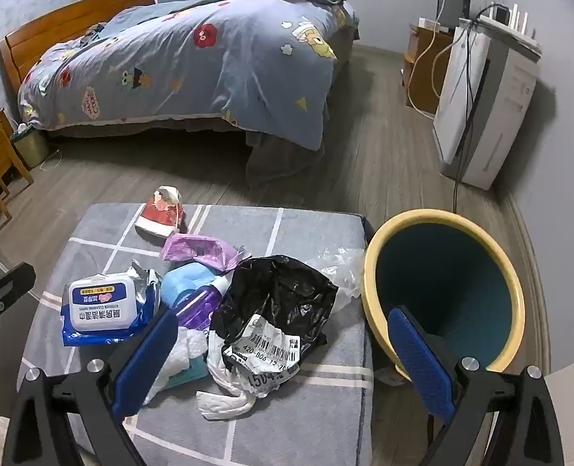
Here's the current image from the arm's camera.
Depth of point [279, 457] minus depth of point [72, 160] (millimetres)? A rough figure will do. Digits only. -811
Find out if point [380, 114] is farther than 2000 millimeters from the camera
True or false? False
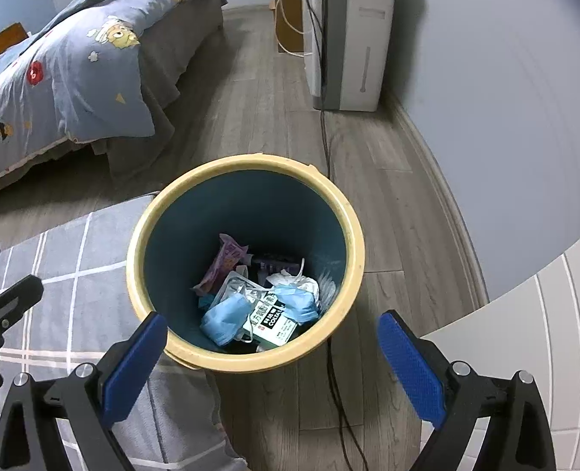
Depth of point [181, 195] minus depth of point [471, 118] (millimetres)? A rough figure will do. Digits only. -108
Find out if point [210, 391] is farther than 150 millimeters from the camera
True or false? True
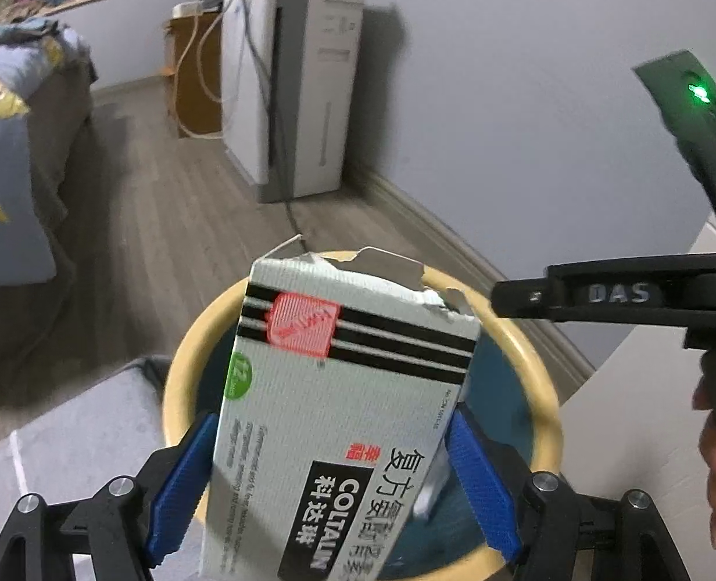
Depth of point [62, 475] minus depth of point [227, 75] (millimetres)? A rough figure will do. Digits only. -686
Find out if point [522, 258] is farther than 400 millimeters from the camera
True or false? True
